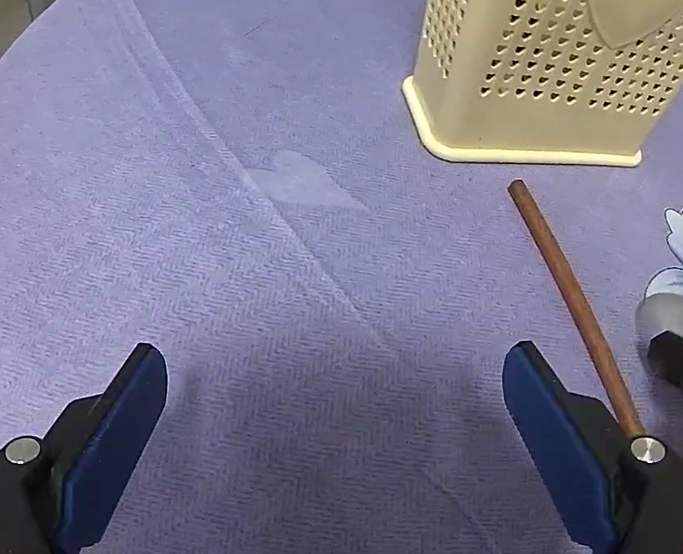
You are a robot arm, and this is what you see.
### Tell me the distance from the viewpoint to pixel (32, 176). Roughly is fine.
about 7 inches

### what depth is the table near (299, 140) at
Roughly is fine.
about 8 inches

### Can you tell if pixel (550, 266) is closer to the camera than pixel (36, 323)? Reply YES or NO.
NO

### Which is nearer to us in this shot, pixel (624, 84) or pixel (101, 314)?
pixel (101, 314)

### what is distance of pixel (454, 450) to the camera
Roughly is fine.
about 6 inches

